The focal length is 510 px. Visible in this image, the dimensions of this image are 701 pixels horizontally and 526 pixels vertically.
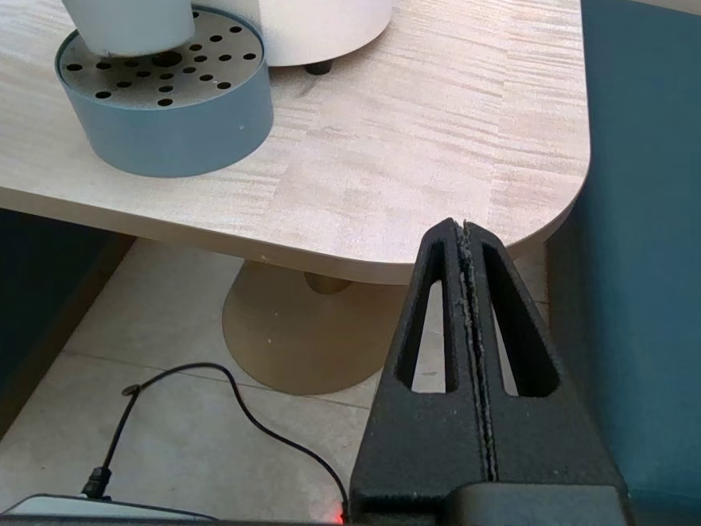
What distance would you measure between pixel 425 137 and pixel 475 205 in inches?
2.86

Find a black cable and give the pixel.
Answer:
[237,392]

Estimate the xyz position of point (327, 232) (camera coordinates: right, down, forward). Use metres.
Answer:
(-0.013, -0.018, 0.298)

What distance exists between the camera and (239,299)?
1.112 metres

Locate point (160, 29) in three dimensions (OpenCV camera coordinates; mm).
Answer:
(-102, -127, 288)

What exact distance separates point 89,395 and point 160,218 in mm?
825

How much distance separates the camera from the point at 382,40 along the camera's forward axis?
43.5 centimetres

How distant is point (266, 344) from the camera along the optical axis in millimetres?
1046

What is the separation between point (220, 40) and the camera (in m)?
0.336

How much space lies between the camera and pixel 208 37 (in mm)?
335

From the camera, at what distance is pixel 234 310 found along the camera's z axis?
1096mm

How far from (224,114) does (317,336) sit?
2.572 feet

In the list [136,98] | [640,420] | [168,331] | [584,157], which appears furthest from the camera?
[168,331]

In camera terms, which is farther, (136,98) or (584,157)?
(584,157)

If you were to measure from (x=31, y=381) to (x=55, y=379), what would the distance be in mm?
44

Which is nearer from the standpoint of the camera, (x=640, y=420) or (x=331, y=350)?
(x=640, y=420)

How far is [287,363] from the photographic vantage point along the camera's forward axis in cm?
101.8

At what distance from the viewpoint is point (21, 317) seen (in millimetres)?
902
